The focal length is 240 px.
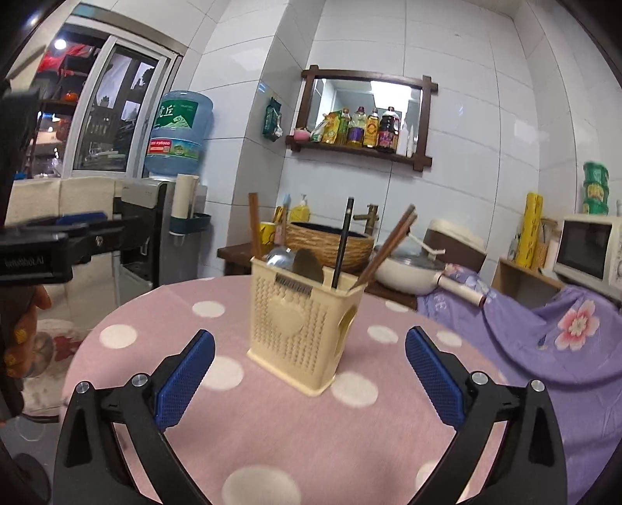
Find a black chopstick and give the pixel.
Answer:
(344, 241)

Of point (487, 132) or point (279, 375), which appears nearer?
point (279, 375)

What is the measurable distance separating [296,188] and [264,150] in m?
0.296

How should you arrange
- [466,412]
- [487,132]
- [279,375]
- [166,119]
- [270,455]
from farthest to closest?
[487,132]
[166,119]
[279,375]
[270,455]
[466,412]

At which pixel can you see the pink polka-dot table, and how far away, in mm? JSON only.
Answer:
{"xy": [296, 439], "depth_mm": 209}

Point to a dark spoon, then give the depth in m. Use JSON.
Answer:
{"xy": [308, 265], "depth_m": 0.284}

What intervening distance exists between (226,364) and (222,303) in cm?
20.6

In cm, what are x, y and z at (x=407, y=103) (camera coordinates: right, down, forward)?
(52.7, -86.3, 101.7)

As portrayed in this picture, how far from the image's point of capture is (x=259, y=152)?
3.404 feet

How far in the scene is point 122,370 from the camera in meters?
0.224

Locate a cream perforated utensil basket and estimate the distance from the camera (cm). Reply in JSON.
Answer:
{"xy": [303, 323], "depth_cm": 27.3}

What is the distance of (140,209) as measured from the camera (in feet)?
2.559

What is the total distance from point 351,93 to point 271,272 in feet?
4.246

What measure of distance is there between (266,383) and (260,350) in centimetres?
5.2

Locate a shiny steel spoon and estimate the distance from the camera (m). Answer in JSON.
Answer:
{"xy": [279, 255], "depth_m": 0.348}

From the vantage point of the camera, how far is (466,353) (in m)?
0.428

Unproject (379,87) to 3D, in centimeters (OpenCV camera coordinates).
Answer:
(38.4, -98.1, 103.7)

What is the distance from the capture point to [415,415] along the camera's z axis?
0.254 metres

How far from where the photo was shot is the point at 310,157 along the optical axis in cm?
123.2

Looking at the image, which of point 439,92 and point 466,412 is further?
point 439,92

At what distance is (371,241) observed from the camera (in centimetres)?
91.7

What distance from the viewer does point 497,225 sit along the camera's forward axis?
3.172 ft
